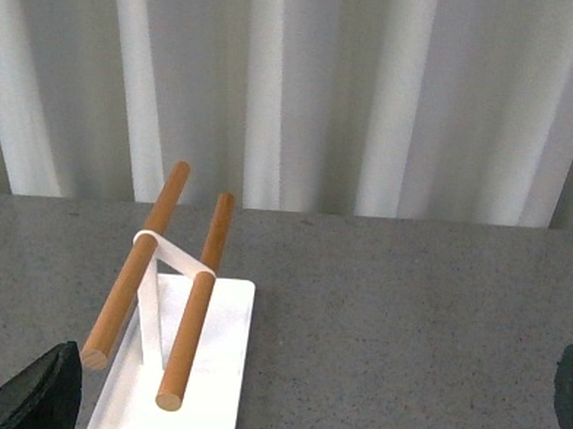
Which of these two is further from the camera: pixel (95,393), pixel (240,318)? Answer in a sentence.
=> Of pixel (95,393) and pixel (240,318), the one sitting further away is pixel (240,318).
How far does pixel (467,311) lie from the point of view of this shot? Give it in metres. Answer in a sentence.
=> Looking through the camera, pixel (467,311) is about 0.579 meters away.
Which is at less depth: pixel (84,118) or pixel (543,343)? Answer in a sentence.
=> Pixel (84,118) and pixel (543,343) differ in depth, and the closer of them is pixel (543,343).
What's the depth of pixel (167,248) in this frame? Give it in metres. Answer in a sentence.
=> Along the camera's viewing axis, pixel (167,248) is 0.391 meters out.
Where along the depth axis is pixel (165,400), counting from the camera? Give it in metres. Answer in a sentence.
=> The z-distance from the camera to pixel (165,400) is 0.306 meters.
